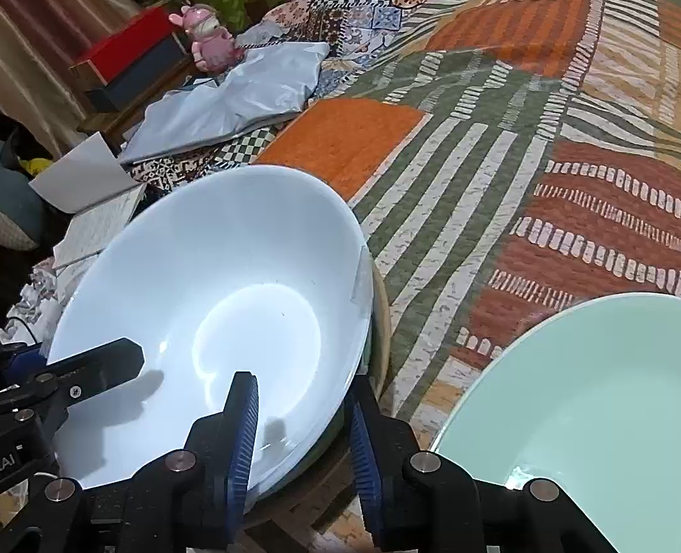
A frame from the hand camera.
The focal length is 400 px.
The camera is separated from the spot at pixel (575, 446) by 12.3 cm.
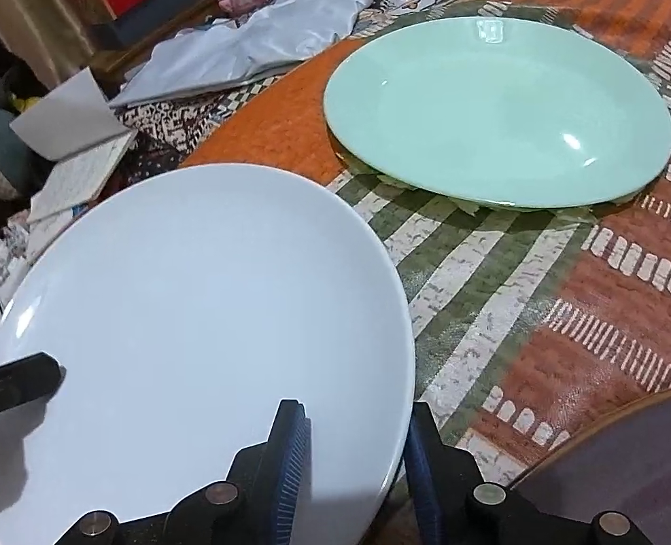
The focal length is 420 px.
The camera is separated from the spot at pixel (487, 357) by 12.1 cm.
